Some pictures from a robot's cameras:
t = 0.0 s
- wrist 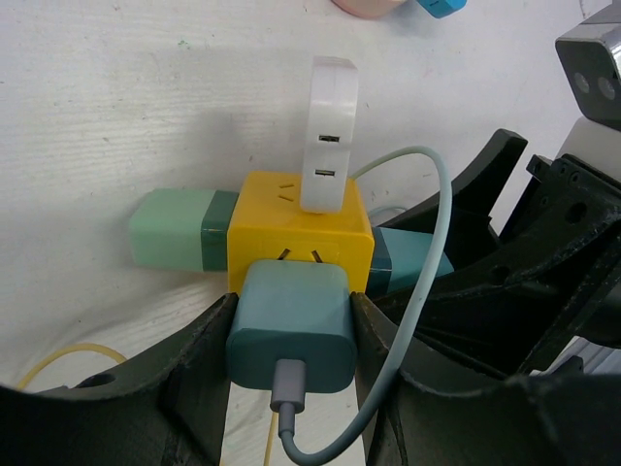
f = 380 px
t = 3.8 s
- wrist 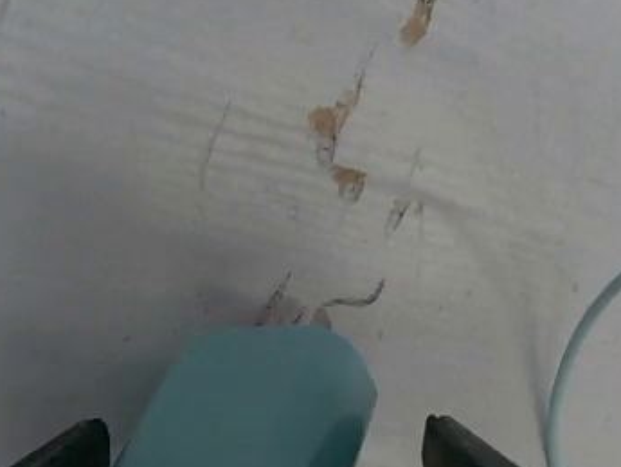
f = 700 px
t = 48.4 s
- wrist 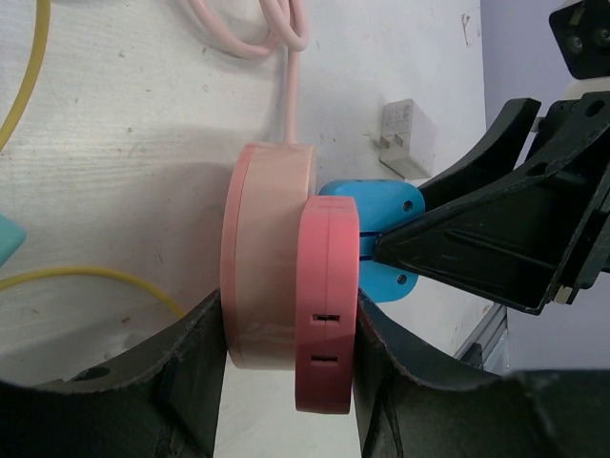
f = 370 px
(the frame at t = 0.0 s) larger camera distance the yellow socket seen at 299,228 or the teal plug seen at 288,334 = yellow socket
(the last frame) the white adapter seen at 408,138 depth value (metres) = 0.31
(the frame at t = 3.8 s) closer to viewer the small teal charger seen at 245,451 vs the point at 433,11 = small teal charger seen at 245,451
